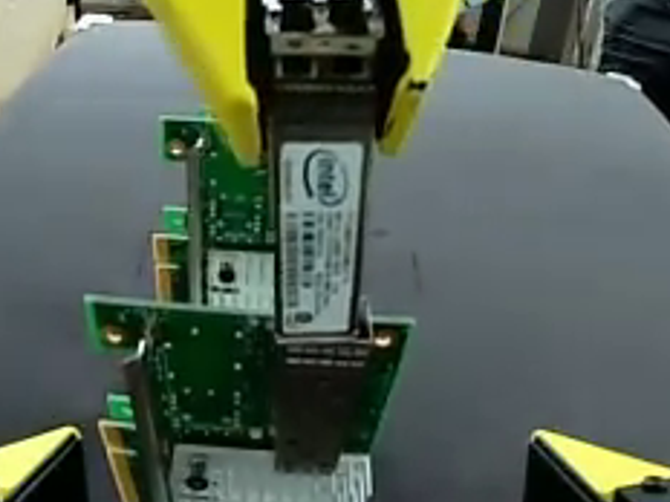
Pick the item nearer the photo's left edge: the module at column 212, row 419 or the white label at column 322, row 174?
A. the white label B. the module
B.

If the camera fired its flash, would the module at column 212, row 419 catch less of that light than the white label at column 322, row 174?
A. yes B. no
A.

For someone standing in front of the camera and facing it, is the module at column 212, row 419 to their right or left?
A. left B. right
B.

